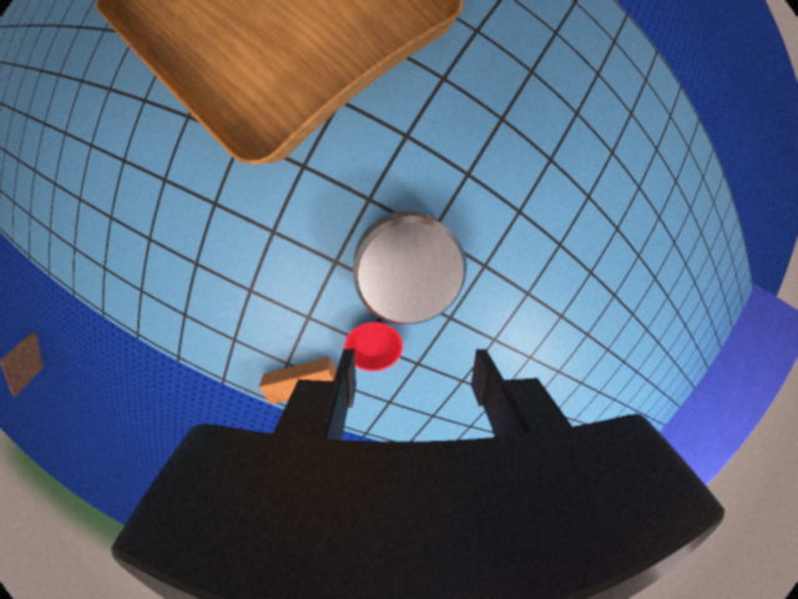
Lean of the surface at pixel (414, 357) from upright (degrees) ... 90
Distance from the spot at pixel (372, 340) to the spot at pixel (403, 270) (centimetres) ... 9
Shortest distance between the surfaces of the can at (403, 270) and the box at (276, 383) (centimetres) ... 7
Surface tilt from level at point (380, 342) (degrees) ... 0
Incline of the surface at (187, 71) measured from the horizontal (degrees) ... 0
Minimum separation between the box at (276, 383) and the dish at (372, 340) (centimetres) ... 2
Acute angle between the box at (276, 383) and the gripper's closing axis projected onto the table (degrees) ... 16
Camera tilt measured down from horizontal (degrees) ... 64
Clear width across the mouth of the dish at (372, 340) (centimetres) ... 5
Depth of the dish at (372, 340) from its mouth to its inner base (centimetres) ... 1
